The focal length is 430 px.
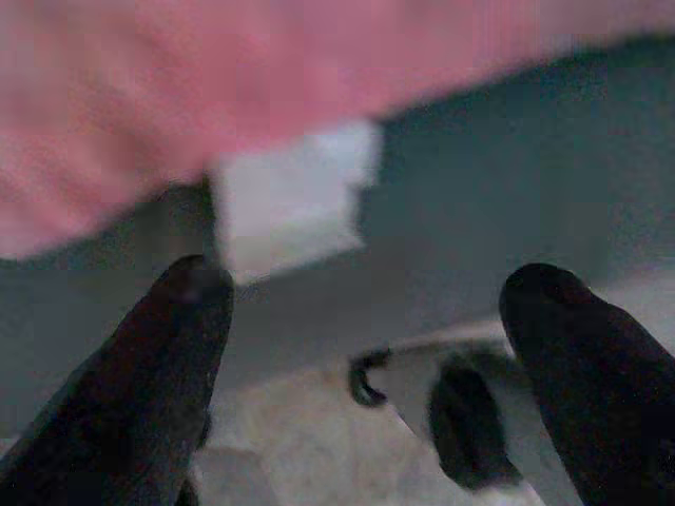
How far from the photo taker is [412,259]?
158mm

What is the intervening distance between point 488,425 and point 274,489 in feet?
1.489

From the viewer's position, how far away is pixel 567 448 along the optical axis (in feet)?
0.239

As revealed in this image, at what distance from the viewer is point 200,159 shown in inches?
4.18

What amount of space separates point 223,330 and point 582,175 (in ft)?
0.480

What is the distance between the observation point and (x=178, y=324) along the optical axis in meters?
0.070

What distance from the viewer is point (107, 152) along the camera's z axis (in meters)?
0.097

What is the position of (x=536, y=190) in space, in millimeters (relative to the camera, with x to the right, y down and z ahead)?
(73, -24, 160)

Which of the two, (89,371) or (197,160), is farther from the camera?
(197,160)

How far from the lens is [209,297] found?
8.3 cm

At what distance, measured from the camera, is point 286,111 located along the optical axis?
4.14 inches

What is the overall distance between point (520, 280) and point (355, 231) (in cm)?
6.5

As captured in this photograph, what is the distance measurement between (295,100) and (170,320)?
0.061 metres

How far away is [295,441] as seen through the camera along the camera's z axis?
0.614m

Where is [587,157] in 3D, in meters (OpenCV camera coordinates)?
(0.094, -0.036, 0.162)

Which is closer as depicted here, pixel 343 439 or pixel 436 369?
pixel 436 369

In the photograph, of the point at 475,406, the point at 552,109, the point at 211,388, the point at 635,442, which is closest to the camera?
the point at 635,442

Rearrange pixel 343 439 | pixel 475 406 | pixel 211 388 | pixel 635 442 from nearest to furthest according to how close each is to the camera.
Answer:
pixel 635 442 → pixel 211 388 → pixel 475 406 → pixel 343 439

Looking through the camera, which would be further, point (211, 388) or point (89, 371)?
point (211, 388)

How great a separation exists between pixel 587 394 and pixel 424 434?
0.315 metres

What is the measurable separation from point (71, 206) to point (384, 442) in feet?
2.148

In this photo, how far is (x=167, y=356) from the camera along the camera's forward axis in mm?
64

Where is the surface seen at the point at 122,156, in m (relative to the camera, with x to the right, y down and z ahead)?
(-0.051, -0.022, 0.099)
